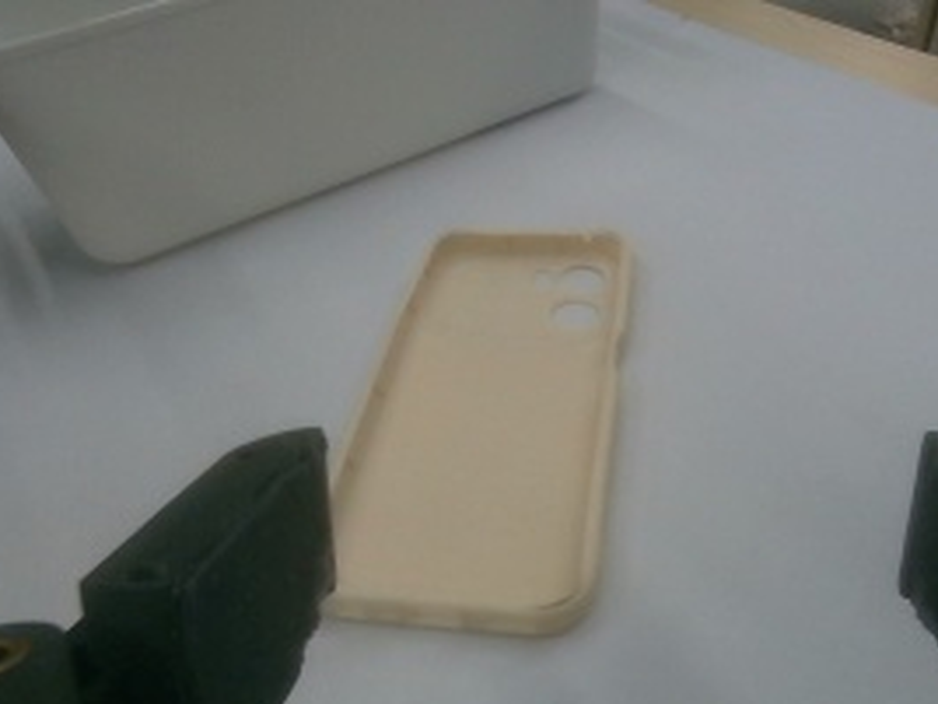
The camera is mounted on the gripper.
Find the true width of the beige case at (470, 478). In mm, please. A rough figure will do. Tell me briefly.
The real width of the beige case at (470, 478) is roughly 83 millimetres.

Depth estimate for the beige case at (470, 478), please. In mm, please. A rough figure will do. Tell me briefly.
The beige case at (470, 478) appears at a camera distance of 232 millimetres.

